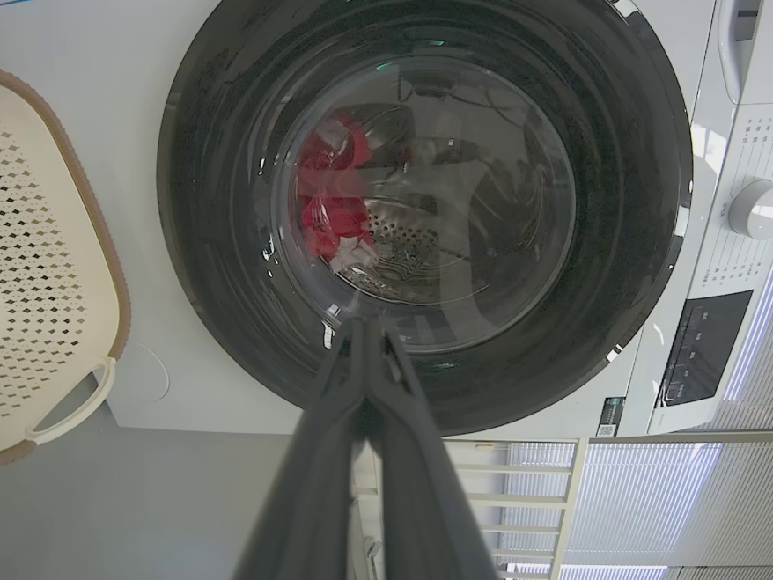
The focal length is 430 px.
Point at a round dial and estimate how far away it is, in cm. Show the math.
Location: (760, 216)
Edges: (751, 237), (772, 181)
Apparent size = sqrt((772 - 751)**2 + (237 - 181)**2) = 60 px
Actual size ~ 4.9 cm
Distance from the camera = focal length * actual size / apparent size = 430 * 4.9 / 60 = 35.1 cm
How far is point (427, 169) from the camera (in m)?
0.445
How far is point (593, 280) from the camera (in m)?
0.380
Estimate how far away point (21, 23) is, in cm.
36.0
